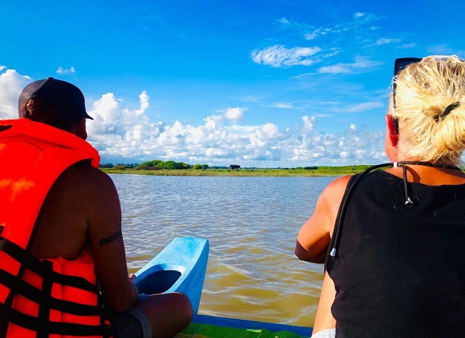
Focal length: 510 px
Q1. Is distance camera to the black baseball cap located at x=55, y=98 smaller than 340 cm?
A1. Yep

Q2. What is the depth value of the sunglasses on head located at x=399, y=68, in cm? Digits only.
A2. 139

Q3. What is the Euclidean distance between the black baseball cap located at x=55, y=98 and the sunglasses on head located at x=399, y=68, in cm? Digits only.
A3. 98

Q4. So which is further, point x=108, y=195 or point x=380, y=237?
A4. point x=108, y=195

